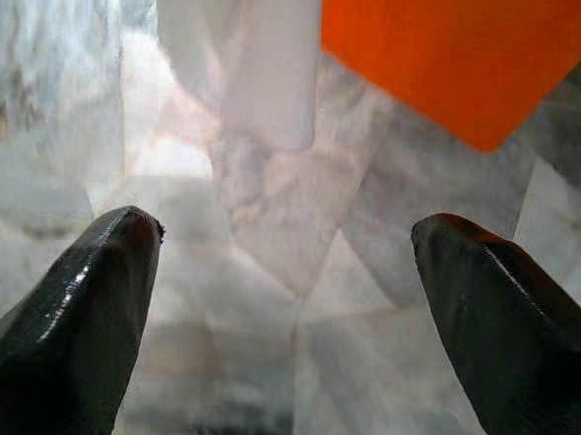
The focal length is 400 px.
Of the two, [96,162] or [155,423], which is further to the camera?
[96,162]

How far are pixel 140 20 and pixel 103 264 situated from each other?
99.6cm

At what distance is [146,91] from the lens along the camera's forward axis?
0.821 m

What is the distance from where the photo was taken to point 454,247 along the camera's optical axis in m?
0.084

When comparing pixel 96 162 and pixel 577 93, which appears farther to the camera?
pixel 577 93

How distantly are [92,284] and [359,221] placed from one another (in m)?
0.693

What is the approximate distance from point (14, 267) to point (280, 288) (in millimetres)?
459

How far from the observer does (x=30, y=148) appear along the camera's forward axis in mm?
760

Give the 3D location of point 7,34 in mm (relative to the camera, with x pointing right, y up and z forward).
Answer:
(-619, 400, 868)

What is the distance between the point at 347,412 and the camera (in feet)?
2.087

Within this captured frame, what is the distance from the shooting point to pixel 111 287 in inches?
2.69

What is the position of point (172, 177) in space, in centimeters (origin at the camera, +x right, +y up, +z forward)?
(-22.1, 7.5, 74.7)

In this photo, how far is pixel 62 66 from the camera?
838mm

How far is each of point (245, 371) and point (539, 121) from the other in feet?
2.707

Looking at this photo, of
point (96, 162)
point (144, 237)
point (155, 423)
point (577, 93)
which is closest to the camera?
point (144, 237)

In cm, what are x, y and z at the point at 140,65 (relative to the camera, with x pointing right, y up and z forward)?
(-32.0, 32.4, 84.8)

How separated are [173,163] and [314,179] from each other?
0.269m

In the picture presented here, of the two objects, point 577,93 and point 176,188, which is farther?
point 577,93

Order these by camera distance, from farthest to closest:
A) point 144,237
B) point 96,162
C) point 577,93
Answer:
point 577,93 > point 96,162 > point 144,237

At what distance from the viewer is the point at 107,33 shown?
0.880 metres

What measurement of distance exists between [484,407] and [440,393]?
0.673 meters

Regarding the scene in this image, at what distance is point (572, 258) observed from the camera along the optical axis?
775 millimetres

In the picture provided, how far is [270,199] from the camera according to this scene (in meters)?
0.743
